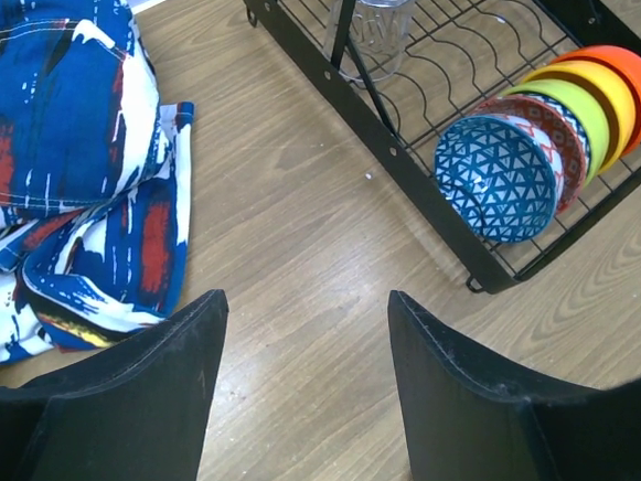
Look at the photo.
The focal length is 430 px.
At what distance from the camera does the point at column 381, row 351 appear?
The point at column 381, row 351 sits about 38.6 cm away.
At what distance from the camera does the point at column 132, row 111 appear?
The point at column 132, row 111 sits about 35.4 cm away.
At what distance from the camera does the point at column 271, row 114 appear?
The point at column 271, row 114 sits about 44.7 cm away.
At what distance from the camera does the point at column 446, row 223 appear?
The point at column 446, row 223 sits about 37.2 cm away.
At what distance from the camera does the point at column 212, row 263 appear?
The point at column 212, row 263 sits about 39.8 cm away.
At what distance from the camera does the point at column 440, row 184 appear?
The point at column 440, row 184 sits about 41.6 cm away.
